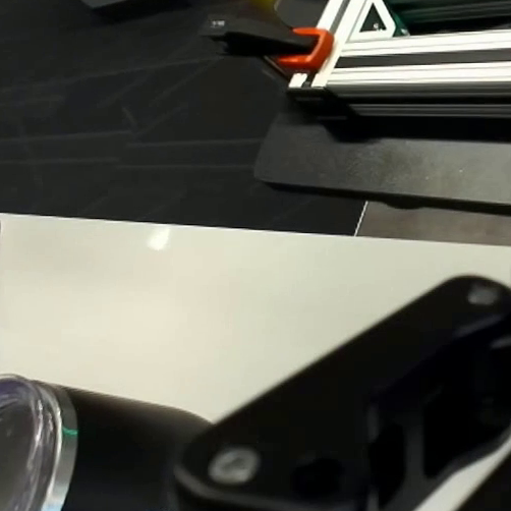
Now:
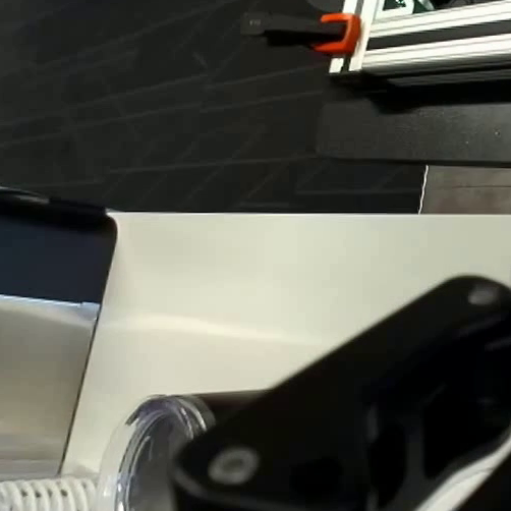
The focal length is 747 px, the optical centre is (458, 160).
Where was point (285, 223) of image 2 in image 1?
[203, 238]
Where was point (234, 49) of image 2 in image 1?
[168, 111]
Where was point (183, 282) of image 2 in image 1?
[65, 295]
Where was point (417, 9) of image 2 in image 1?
[397, 35]
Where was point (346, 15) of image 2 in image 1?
[319, 31]
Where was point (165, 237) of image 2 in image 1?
[55, 244]
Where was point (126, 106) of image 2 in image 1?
[37, 151]
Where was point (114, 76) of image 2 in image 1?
[32, 119]
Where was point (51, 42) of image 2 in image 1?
out of view
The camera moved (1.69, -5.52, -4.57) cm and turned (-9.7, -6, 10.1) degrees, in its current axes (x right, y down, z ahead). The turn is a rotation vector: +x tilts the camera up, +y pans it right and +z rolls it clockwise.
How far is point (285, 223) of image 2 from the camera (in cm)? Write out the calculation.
Same point in image 1: (203, 238)
Lens distortion: small
Corrected for the turn = (203, 238) rotated by (9.7, 6, -10.1) degrees = (295, 147)
Parallax in y = 147 − 223 = -76 px
Pixels from centre = 147 − 160 = -13 px
Depth = (focal length × move down − pixels from centre × move ahead) / parallax = (747 × (-5.52) − (-13) × (-4.57)) / (-76) = (-4123.44 − 59.41) / (-76) = -4182.85 / (-76) = 55.0 cm
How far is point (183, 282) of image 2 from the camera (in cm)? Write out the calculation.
Same point in image 1: (65, 295)
Lens distortion: small
Corrected for the turn = (65, 295) rotated by (9.7, 6, -10.1) degrees = (184, 220)
Parallax in y = 220 − 282 = -62 px
Pixels from centre = 220 − 160 = 60 px
Depth = (focal length × move down − pixels from centre × move ahead) / parallax = (747 × (-5.52) − 60 × (-4.57)) / (-62) = (-4123.44 − (-274.2)) / (-62) = -3849.24 / (-62) = 62.1 cm
